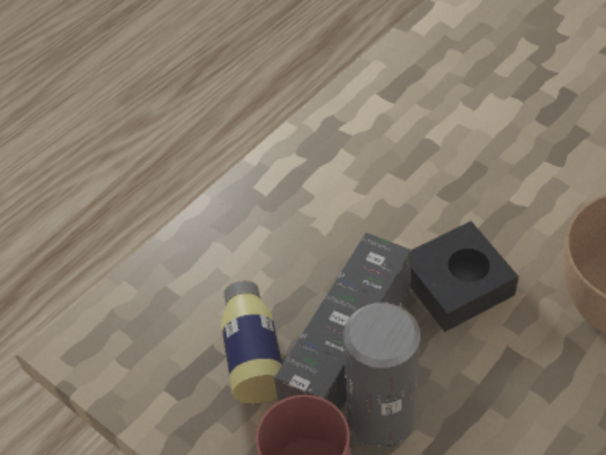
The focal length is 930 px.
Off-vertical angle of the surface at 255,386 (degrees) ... 0
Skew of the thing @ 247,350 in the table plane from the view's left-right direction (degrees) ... 79
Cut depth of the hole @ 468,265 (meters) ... 0.018
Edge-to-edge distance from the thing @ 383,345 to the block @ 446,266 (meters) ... 0.073
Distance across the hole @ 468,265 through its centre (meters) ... 0.036
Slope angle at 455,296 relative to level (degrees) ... 1
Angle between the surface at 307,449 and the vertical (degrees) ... 90
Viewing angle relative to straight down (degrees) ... 39
